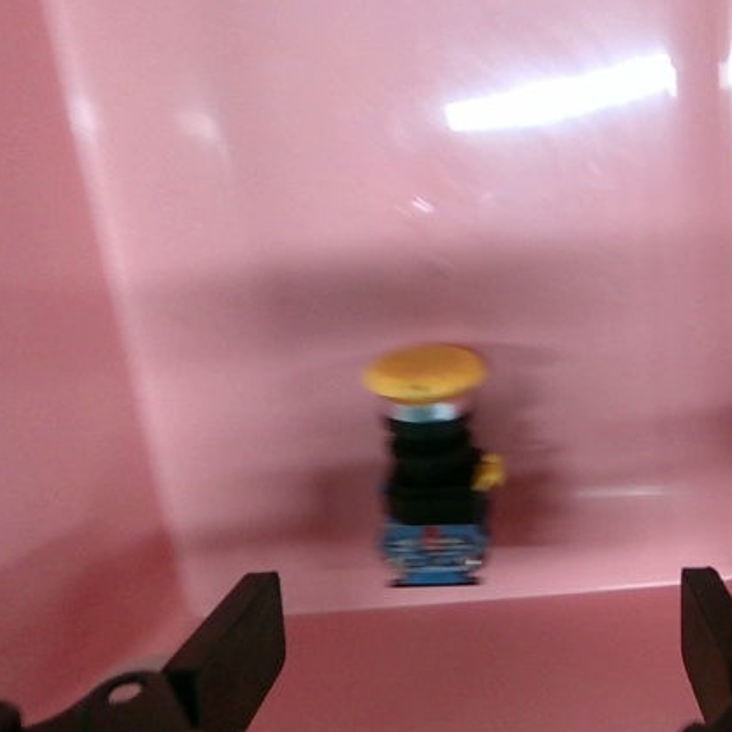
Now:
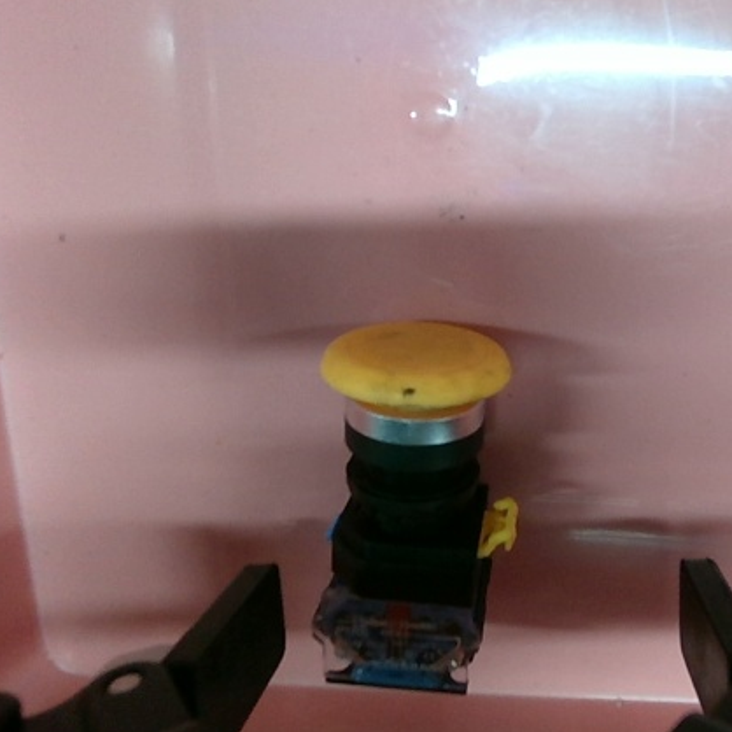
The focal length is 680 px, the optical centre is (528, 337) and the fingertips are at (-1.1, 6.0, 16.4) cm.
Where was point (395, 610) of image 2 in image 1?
[428, 531]
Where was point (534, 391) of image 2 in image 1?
[505, 381]
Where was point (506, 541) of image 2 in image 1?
[498, 481]
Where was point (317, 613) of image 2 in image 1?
[375, 541]
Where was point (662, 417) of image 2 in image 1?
[593, 391]
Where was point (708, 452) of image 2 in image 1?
[627, 413]
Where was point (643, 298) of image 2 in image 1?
[570, 311]
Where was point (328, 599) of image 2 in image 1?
[382, 529]
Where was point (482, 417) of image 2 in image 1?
[472, 401]
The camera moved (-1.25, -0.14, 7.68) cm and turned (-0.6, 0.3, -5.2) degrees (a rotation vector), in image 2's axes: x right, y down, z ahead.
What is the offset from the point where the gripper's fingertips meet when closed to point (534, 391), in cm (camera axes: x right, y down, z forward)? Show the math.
In image 1: (505, 381)
Lens distortion: small
With the camera's turn undone = (505, 381) rotated by (0.6, -0.3, 5.2) degrees = (498, 371)
Disparity in x = 498 - 534 = -36 px
Pixels from centre = 498 - 528 = -30 px
Depth = (focal length × move right - pixels from centre × move ahead) / disparity = (680 × (-1.25) - (-30) × 7.68) / (-36) = (-850 - (-230.4)) / (-36) = -619.6 / (-36) = 17.2 cm
Right of the camera = (x - centre x) × depth / focal length = (534 - 528) × 17.2 / 680 = 0.2 cm
Down from the camera = (y - centre y) × depth / focal length = (391 - 337) × 17.2 / 680 = 1.4 cm
From the fingertips = (right, down, depth) - fingertips = (0.2, 1.4, 17.2) - (-1.1, 6.0, 16.4) = (1.3, -4.6, 0.8) cm
Between the fingers? no
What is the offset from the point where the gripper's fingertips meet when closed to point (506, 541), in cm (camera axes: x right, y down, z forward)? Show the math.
In image 1: (498, 481)
Lens distortion: small
With the camera's turn undone = (498, 481) rotated by (0.6, -0.3, 5.2) degrees = (482, 470)
Disparity in y = 470 - 541 = -71 px
Pixels from centre = 470 - 337 = 133 px
Depth = (focal length × move down - pixels from centre × move ahead) / disparity = (680 × (-0.14) - 133 × 7.68) / (-71) = (-95.2 - 1021.44) / (-71) = -1116.64 / (-71) = 15.7 cm
Right of the camera = (x - centre x) × depth / focal length = (506 - 528) × 15.7 / 680 = -0.5 cm
Down from the camera = (y - centre y) × depth / focal length = (541 - 337) × 15.7 / 680 = 4.7 cm
From the fingertips = (right, down, depth) - fingertips = (-0.5, 4.7, 15.7) - (-1.1, 6.0, 16.4) = (0.6, -1.3, -0.7) cm
Between the fingers? maybe
